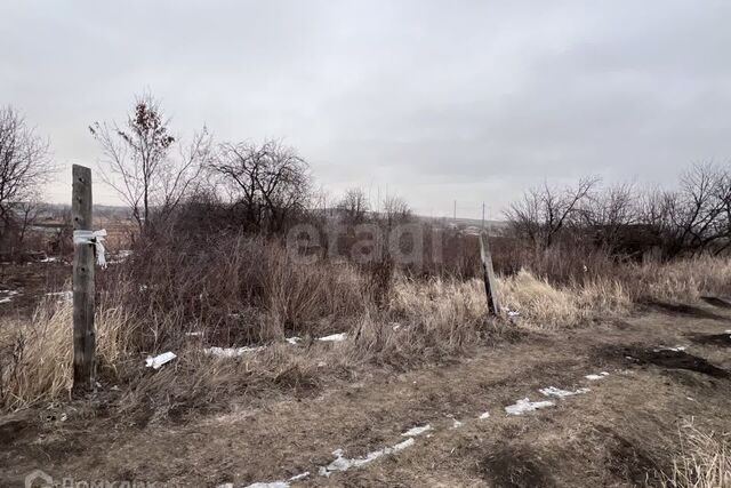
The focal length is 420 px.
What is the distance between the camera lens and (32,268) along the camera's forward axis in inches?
438

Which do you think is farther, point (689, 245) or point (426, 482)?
point (689, 245)

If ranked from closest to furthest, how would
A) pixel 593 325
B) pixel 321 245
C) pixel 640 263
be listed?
pixel 593 325
pixel 321 245
pixel 640 263

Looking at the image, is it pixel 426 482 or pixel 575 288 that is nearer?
pixel 426 482

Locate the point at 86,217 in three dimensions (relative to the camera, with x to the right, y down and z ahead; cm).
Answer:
(-210, -20, 313)

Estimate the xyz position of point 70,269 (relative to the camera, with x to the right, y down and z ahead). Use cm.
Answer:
(-420, 36, 591)

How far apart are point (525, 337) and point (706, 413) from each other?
2.31 meters

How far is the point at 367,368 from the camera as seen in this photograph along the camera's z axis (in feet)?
13.9

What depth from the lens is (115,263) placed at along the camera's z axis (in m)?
5.09

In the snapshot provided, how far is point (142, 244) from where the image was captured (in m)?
5.29

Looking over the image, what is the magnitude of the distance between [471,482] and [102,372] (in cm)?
306

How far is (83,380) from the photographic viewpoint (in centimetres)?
320

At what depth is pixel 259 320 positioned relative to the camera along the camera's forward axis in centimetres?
506

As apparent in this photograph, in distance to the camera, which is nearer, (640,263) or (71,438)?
(71,438)

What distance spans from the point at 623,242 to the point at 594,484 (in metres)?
12.4

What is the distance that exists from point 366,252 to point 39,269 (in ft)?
29.5

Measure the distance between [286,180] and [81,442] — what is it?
9510 millimetres

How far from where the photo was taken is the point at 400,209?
2002 centimetres

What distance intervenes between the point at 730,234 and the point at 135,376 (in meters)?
17.3

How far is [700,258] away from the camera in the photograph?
12.4 meters

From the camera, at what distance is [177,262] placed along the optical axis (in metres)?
5.28

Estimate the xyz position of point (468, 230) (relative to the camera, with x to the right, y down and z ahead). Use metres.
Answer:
(3.60, -0.48, 14.51)

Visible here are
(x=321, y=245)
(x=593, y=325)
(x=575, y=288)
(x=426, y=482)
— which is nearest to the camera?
(x=426, y=482)
